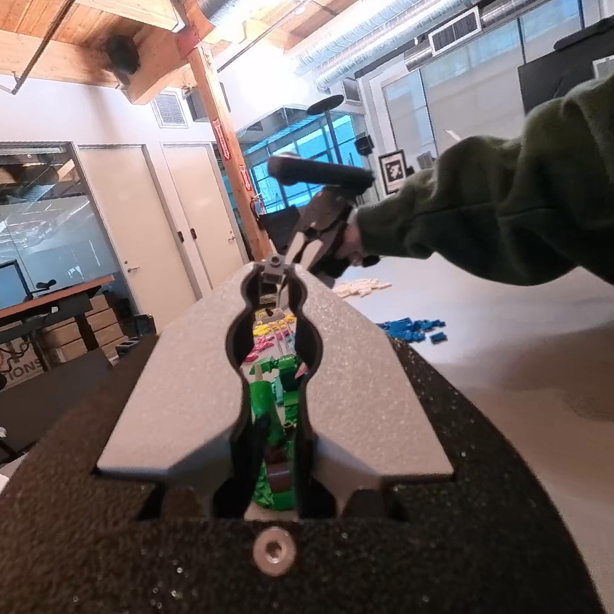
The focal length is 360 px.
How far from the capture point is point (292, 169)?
14.75 inches

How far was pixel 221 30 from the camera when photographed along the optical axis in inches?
142.69

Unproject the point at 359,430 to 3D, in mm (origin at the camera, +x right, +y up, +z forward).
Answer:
(10, -24, 73)

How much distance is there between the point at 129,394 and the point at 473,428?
0.236 ft

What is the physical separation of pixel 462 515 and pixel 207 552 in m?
0.040

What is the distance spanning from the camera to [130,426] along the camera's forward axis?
0.223ft

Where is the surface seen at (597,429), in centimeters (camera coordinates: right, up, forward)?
(16.9, -7.2, 23.3)

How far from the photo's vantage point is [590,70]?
429.2 centimetres

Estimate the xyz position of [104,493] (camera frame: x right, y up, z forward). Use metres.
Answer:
(-0.035, -0.031, 0.057)

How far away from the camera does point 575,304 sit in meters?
0.408

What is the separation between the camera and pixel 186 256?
481.6 cm

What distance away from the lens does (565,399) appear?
0.870 ft

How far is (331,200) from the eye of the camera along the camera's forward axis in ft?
1.376

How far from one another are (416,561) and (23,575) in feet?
0.180

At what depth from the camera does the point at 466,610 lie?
0.047 m
